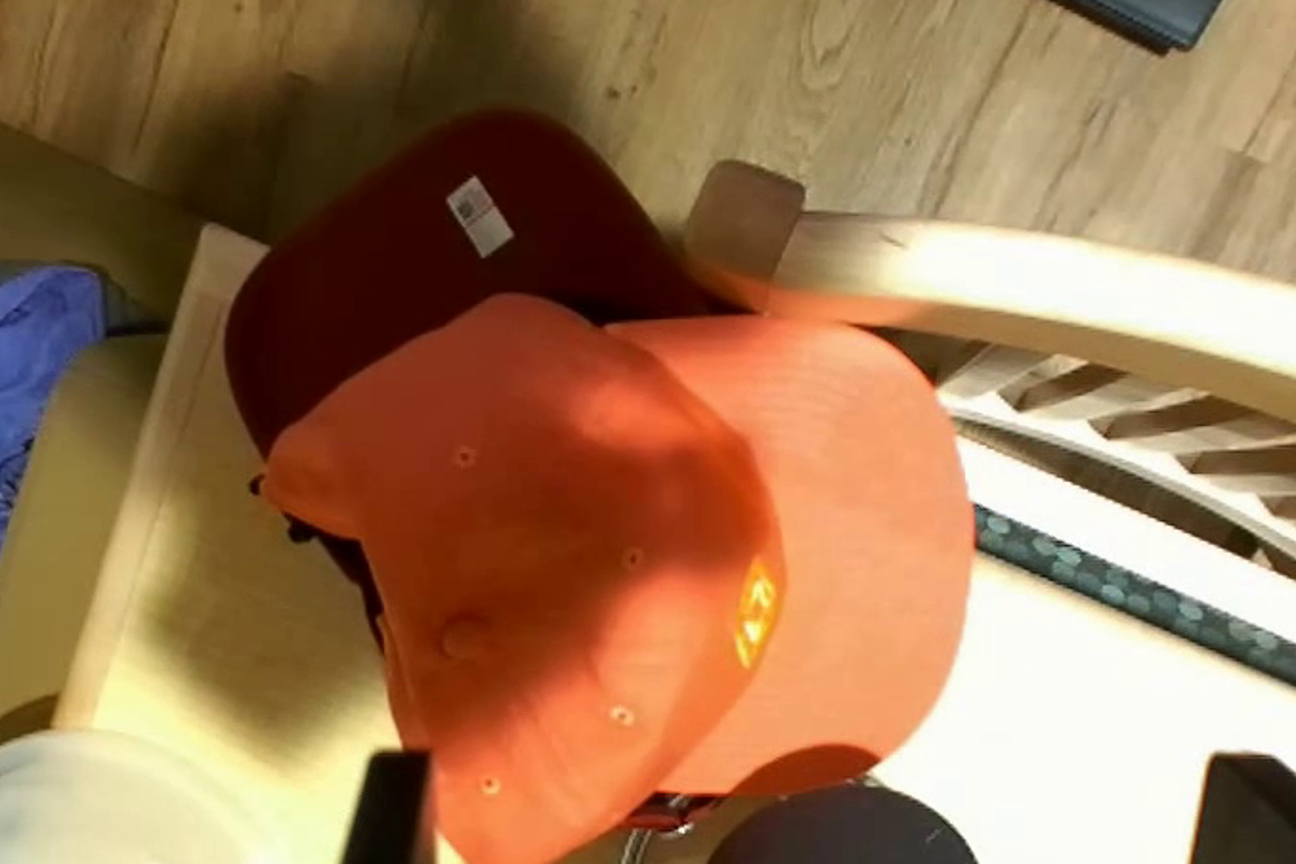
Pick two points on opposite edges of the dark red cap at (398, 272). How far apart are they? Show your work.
Physical size ≈ 16.6 cm
Edge pixels: (227, 323), (636, 203)
Size in the image = sqrt((636 - 227)^2 + (323 - 203)^2) = 426 px
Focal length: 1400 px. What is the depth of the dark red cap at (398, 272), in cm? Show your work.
Distance from the camera = focal length * physical size / size in the image = 1400 * 16.6 / 426 = 54.6 cm
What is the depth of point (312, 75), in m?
1.33
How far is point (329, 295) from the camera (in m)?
0.54
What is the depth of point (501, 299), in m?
0.47
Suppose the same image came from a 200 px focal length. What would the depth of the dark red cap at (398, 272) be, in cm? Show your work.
Distance from the camera = focal length * physical size / size in the image = 200 * 16.6 / 426 = 7.8 cm
